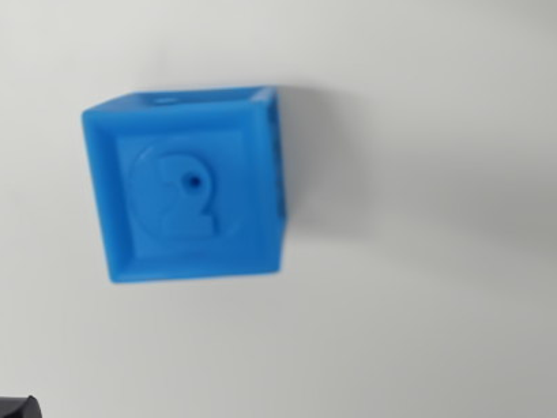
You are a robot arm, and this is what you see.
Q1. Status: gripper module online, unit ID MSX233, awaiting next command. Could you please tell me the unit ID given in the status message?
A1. The unit ID is MSX233.

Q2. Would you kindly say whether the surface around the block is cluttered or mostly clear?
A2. The surface around the block is mostly clear.

Q3. Which is further off, the blue plastic cube located at [185, 185] or the white counter located at [497, 251]?
A3. the white counter

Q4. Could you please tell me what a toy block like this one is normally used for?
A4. Stacking and playing

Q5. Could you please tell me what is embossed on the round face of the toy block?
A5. The face is square, not round.

